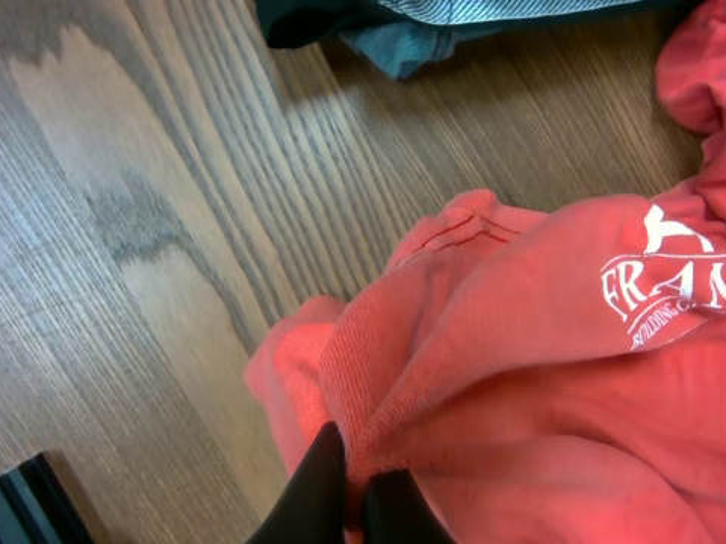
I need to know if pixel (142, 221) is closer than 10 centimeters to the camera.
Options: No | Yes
No

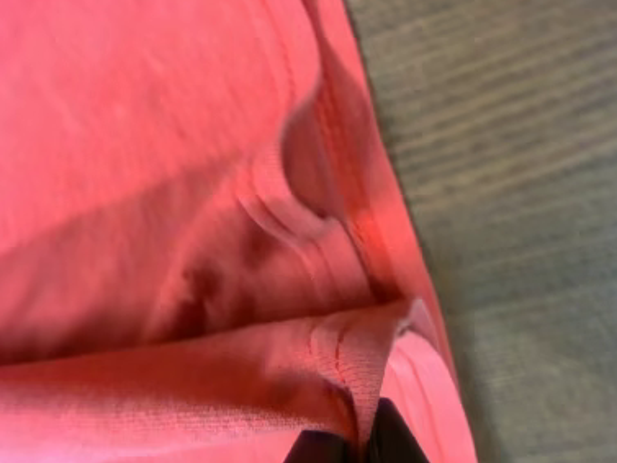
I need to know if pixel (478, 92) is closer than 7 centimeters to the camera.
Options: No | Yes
No

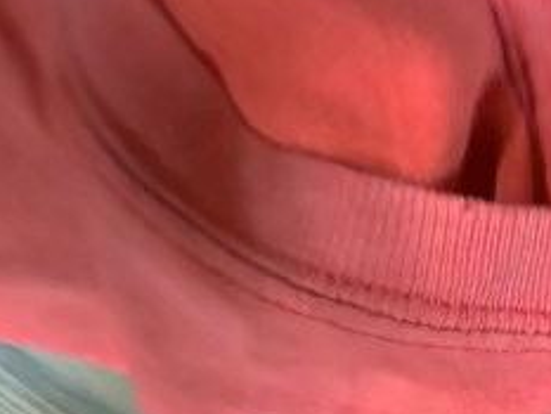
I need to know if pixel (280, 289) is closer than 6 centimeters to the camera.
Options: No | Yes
No

